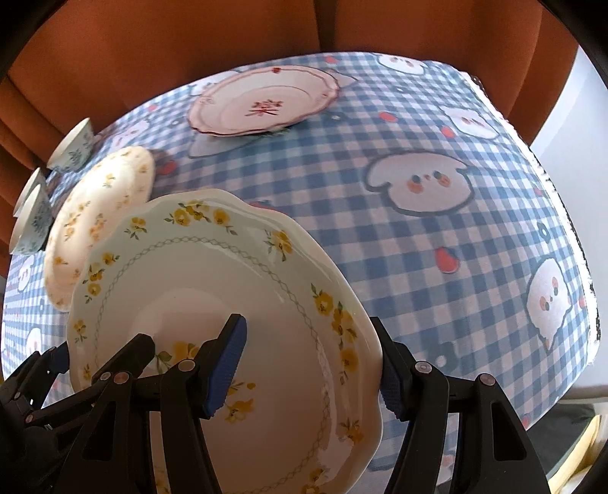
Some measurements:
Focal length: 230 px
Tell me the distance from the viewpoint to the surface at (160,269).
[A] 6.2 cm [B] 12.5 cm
[B]
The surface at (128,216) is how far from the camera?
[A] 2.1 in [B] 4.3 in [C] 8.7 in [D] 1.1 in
[B]
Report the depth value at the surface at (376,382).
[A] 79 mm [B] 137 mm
[A]
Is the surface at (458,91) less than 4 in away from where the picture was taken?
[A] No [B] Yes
[A]
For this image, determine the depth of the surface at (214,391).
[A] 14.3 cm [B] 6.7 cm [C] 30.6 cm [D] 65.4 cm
[B]
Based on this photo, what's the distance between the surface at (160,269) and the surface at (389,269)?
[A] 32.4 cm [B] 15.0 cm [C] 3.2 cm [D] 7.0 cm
[B]
